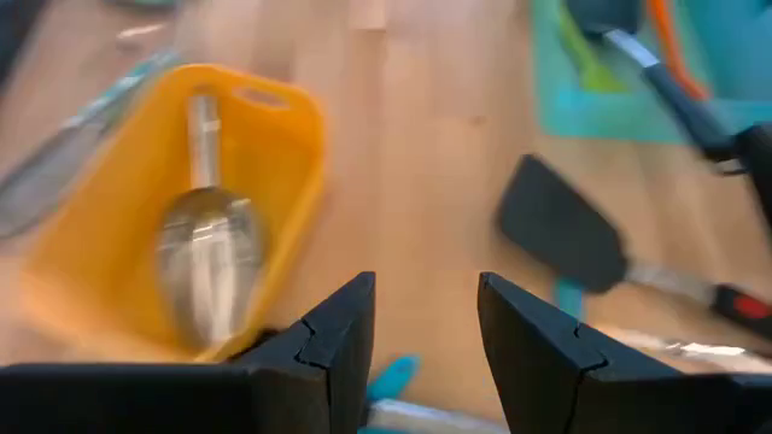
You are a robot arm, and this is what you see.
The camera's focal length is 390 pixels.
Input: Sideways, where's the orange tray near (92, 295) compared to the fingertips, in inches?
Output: It comes to 9.1 in left.
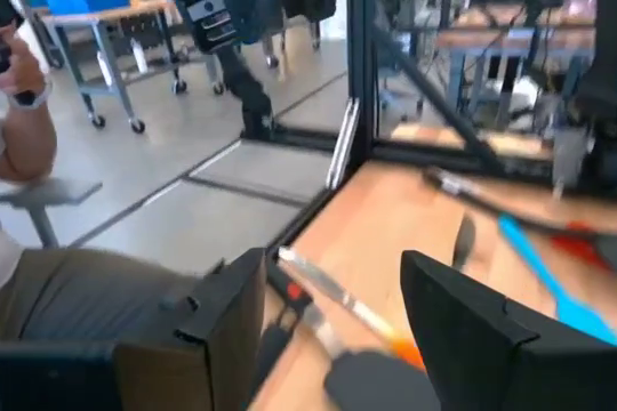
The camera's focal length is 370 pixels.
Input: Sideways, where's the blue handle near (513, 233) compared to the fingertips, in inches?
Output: It comes to 9.8 in right.
